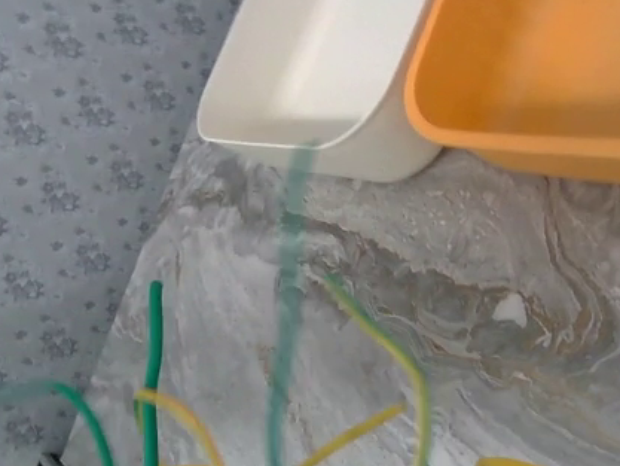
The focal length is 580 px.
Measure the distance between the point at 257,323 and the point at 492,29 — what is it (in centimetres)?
28.5

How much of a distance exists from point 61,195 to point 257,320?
1.237 ft

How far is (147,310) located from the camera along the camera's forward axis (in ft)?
2.14

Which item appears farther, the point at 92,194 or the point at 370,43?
the point at 92,194

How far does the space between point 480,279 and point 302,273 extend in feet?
0.55

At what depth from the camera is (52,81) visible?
0.72 meters

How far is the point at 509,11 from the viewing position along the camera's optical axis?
1.183 feet

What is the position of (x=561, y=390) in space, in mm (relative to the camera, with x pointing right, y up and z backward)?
(123, -77, -275)

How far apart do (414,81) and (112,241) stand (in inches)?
21.75

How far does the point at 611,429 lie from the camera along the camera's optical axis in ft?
0.82

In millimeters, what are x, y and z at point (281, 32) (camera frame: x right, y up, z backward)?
(-26, 191, -569)

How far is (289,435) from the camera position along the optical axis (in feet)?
1.34

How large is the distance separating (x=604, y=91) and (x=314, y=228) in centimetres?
23.7

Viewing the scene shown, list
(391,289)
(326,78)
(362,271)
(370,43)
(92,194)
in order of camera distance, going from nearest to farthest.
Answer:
1. (391,289)
2. (362,271)
3. (370,43)
4. (326,78)
5. (92,194)

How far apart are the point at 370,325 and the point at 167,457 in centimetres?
25.4

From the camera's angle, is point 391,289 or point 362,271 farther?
point 362,271

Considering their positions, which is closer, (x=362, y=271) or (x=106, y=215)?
(x=362, y=271)

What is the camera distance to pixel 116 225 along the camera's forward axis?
2.542 feet

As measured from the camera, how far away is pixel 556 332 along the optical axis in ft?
0.94

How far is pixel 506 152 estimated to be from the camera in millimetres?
274

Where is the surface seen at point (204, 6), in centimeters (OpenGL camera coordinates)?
(-14.5, 31.1, -82.8)

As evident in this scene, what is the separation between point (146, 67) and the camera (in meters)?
0.79

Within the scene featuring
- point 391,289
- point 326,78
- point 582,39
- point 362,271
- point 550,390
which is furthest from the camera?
point 326,78
